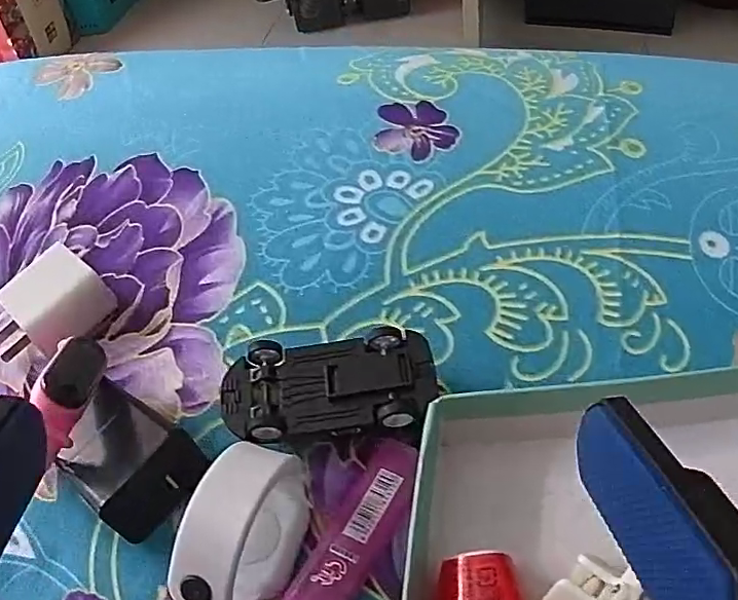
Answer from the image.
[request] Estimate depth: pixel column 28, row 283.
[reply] 25.6 centimetres.
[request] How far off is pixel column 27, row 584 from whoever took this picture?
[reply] 19.1 centimetres.
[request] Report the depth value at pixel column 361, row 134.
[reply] 31.7 centimetres.
